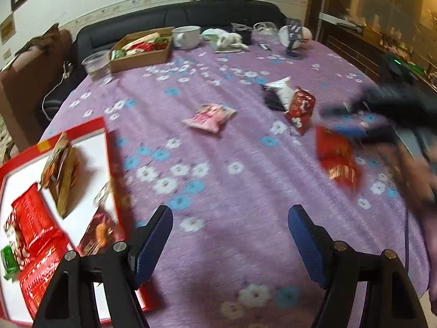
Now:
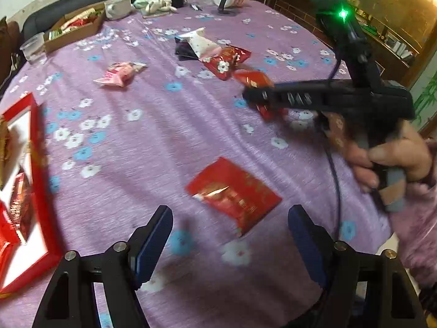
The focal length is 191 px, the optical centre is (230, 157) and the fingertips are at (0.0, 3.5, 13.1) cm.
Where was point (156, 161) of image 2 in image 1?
[264, 222]
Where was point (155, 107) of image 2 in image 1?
[256, 163]
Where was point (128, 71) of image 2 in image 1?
[221, 117]
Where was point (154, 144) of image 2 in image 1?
[260, 204]
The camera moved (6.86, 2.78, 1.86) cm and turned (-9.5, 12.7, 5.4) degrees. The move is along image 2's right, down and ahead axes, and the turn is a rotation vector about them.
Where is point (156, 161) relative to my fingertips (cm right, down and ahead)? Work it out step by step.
Match in image 1: (264, 222)
Lens distortion: too large to triangulate
Estimated depth ≈ 17.4 cm
Right of the camera ≈ -7.0 cm
Down from the camera ≈ 0.4 cm
From the fingertips = (right, down, depth) − fingertips = (-7.0, 0.4, 17.4) − (0.0, 3.5, 13.1) = (-7.0, -3.1, 4.3) cm
Between the fingers? no
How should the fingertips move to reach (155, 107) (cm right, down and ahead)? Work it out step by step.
Match in image 1: (256, 163)
Lens distortion: too large to triangulate
Estimated depth ≈ 21.3 cm
Right of the camera ≈ -9.0 cm
Down from the camera ≈ -6.0 cm
From the fingertips = (right, down, depth) − fingertips = (-9.0, -6.0, 21.3) − (0.0, 3.5, 13.1) = (-9.0, -9.5, 8.2) cm
Between the fingers? no
